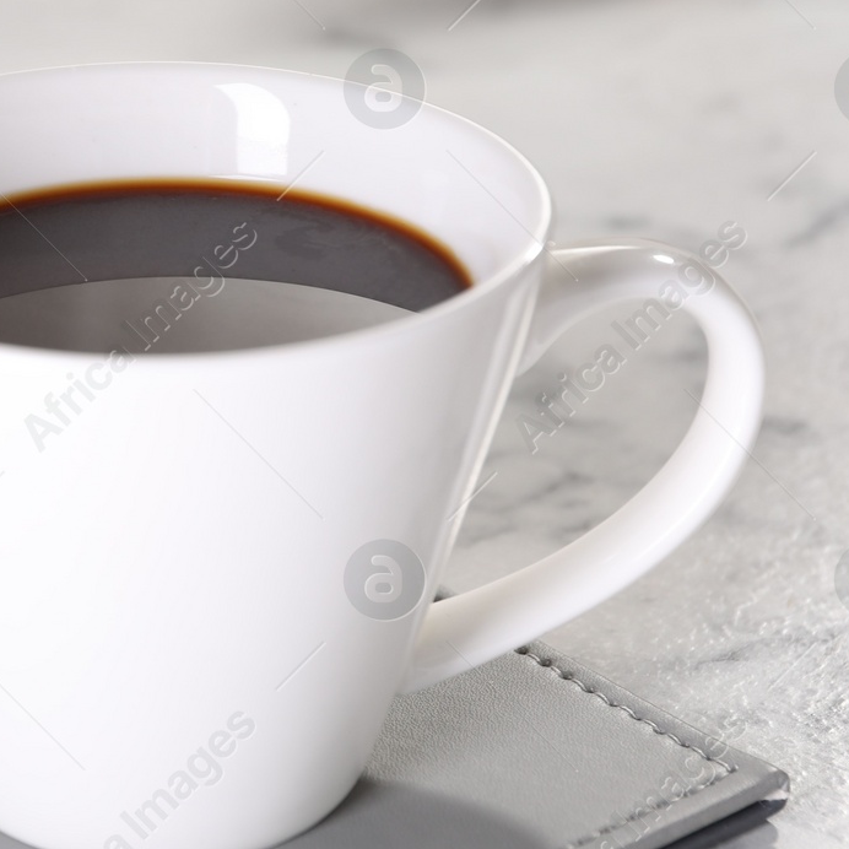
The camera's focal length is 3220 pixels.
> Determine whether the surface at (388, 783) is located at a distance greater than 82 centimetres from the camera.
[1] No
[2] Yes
1
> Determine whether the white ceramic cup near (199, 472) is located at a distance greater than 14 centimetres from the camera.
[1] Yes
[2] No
1
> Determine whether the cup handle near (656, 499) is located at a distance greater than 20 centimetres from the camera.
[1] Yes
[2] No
1
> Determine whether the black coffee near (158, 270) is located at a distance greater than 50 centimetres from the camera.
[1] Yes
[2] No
2
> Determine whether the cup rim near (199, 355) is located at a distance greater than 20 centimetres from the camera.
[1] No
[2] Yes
2
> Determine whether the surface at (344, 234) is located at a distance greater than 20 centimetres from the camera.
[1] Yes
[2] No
1
